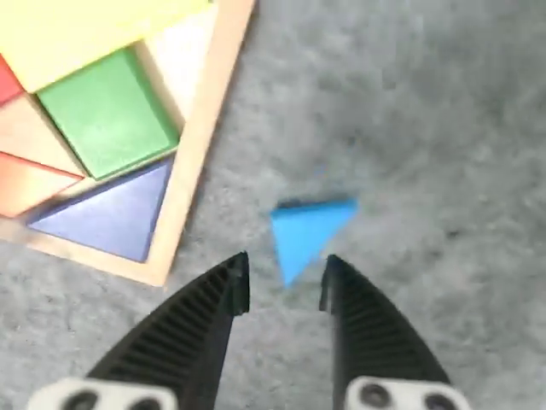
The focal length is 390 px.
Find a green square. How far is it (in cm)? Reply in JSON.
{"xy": [105, 107], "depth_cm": 13.2}
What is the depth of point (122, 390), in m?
0.072
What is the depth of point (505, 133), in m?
0.141
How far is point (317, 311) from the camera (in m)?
0.177
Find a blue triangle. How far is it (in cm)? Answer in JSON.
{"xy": [304, 230], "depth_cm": 15.4}
